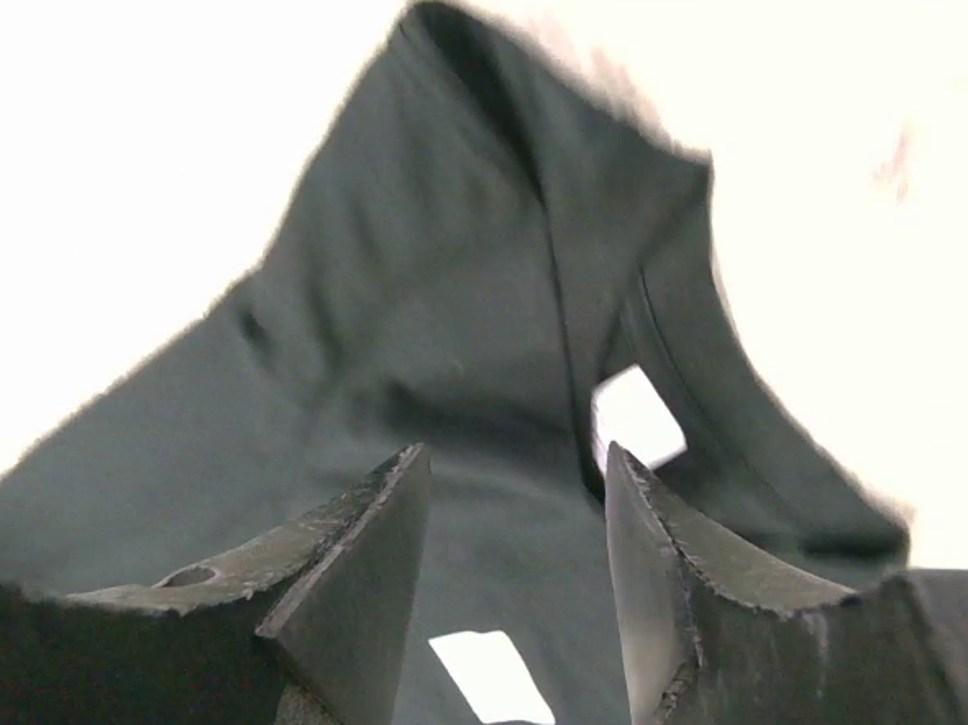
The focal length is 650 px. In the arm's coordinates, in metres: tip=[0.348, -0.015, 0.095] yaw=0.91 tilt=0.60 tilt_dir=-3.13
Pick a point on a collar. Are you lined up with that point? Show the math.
Collar: pixel (657, 320)
Where the gripper would land if it went straight down: (617, 348)
Offset right in the picture ≈ 0.011 m
Offset up in the picture ≈ 0.011 m
Picture right, in the arm's axes = (cos(yaw), sin(yaw)) = (cos(0.91), sin(0.91)) = (0.614, 0.790)
Picture up, in the arm's axes = (-sin(yaw), cos(yaw)) = (-0.790, 0.614)
Move = offset right * picture right + offset up * picture up = 0.011 * (0.614, 0.790) + 0.011 * (-0.790, 0.614) = (-0.002, 0.015) m
Goal = tip + move = (0.348, -0.015) + (-0.002, 0.015) = (0.346, 0.000) m
Distance to move = sqrt((-0.002)^2 + 0.015^2) = 0.015 m
Lined up (within 0.02 m)? 0.015 < 0.02, so yes
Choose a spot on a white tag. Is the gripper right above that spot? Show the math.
White tag: pixel (484, 678)
Where the gripper would land if it went straight down: (617, 348)
Offset right in the picture ≈ -0.060 m
Offset up in the picture ≈ -0.185 m
Picture right, in the arm's axes = (cos(yaw), sin(yaw)) = (cos(0.91), sin(0.91)) = (0.614, 0.790)
Picture up, in the arm's axes = (-sin(yaw), cos(yaw)) = (-0.790, 0.614)
Move = offset right * picture right + offset up * picture up = -0.060 * (0.614, 0.790) + (-0.185) * (-0.790, 0.614) = (0.109, -0.161) m
Goal = tip + move = (0.348, -0.015) + (0.109, -0.161) = (0.457, -0.176) m
Distance to move = sqrt(0.109^2 + (-0.161)^2) = 0.194 m
Lined up (within 0.02 m)? 0.194 >= 0.02, so no
